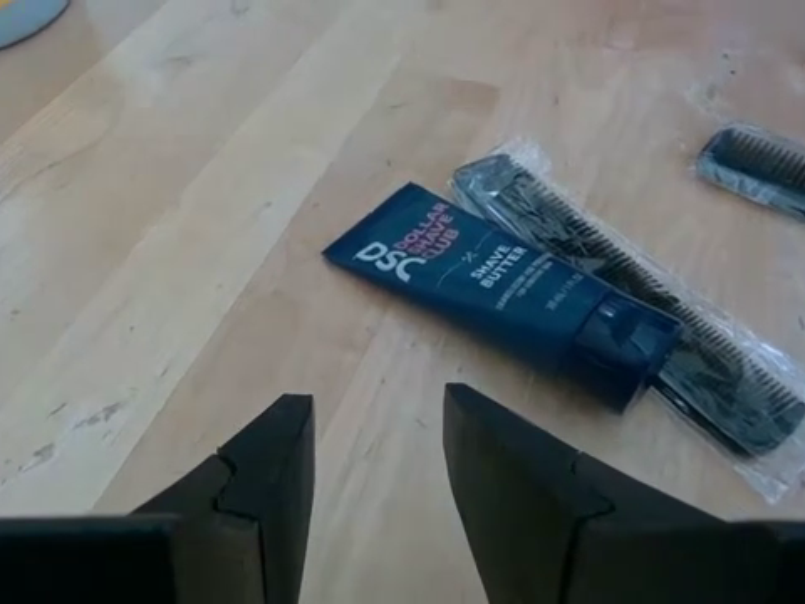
<question>What depth would a depth sensor at the camera report for the dark blue tube (inches)?</question>
<answer>6.9</answer>
<question>is the dark blue tube over 3 inches wide</question>
<answer>Nope</answer>
<question>Longest side of the dark blue tube — how long (inches)?</question>
<answer>4.0</answer>
